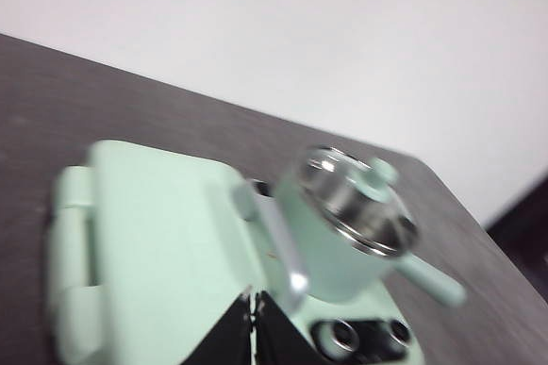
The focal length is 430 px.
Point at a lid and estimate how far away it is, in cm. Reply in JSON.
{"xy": [352, 192], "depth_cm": 44.0}
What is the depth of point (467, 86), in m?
1.012
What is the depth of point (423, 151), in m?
1.148
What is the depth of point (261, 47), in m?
0.757
